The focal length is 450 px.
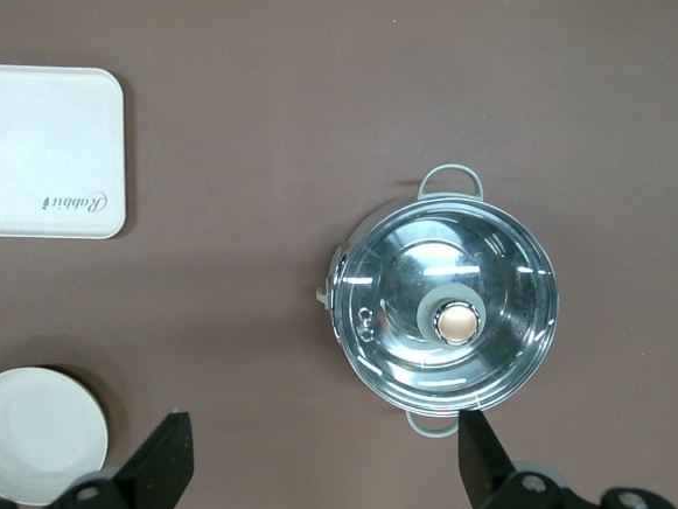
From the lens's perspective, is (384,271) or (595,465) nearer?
(384,271)

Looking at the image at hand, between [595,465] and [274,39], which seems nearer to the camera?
[274,39]

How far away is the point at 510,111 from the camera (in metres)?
0.59

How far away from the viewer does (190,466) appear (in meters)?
0.15

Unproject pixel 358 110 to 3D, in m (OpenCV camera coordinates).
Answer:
(0.026, -0.189, 0.592)

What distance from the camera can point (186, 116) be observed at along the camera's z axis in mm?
599

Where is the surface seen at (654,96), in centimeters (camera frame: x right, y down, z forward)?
(41.7, -21.0, 57.7)

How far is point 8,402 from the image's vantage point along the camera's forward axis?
0.64 m

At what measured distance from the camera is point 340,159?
600 millimetres

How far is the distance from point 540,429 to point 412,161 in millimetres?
419

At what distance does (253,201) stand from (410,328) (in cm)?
26.5

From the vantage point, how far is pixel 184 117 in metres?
0.60

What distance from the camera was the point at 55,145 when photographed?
1.978 ft

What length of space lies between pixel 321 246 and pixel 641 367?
0.48 metres

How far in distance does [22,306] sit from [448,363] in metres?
0.58

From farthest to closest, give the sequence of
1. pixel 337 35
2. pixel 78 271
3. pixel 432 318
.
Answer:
pixel 78 271 > pixel 337 35 > pixel 432 318

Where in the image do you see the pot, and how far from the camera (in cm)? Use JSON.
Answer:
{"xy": [442, 311], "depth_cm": 44.1}

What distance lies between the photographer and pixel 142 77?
59.6 cm
